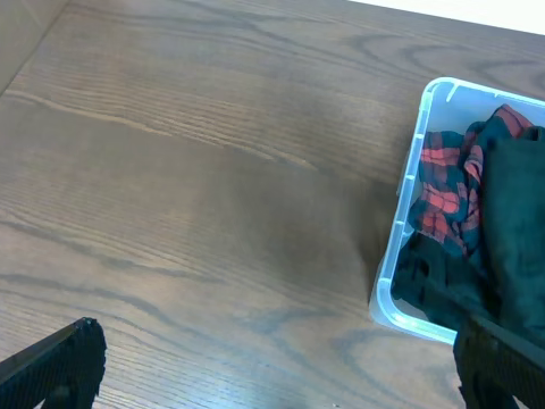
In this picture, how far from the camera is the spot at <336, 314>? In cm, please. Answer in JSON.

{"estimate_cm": 43.7}

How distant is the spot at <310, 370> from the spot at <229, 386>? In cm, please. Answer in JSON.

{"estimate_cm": 9.2}

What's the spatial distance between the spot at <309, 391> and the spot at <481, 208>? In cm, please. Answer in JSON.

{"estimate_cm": 26.3}

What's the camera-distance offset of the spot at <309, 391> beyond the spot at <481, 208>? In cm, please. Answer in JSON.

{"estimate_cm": 6.1}

